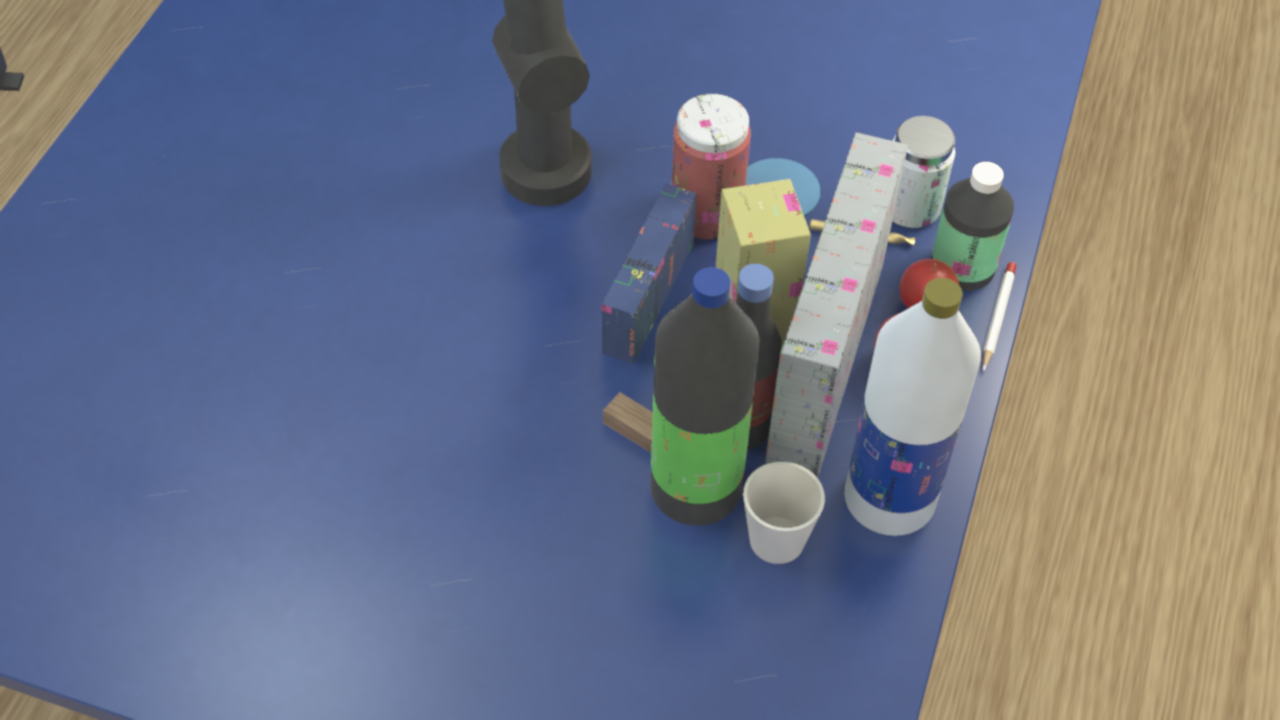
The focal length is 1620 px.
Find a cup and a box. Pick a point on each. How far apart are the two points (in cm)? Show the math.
Cup: pixel (782, 507), depth ≈ 152.6 cm
Box: pixel (648, 273), depth ≈ 161.0 cm
Difference in the image plane ≈ 25.7 cm
Depth difference = 161.0 − 152.6 = 8.4 cm
Total distance = √(difference in the image plane² + depth difference²) = √(25.7² + 8.4²) = 27.0 cm
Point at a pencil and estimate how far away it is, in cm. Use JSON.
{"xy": [999, 312], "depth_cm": 168.0}
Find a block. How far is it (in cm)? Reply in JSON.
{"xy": [630, 420], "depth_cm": 157.8}
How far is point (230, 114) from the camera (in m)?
1.848
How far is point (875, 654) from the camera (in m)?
1.458
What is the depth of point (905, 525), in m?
1.518
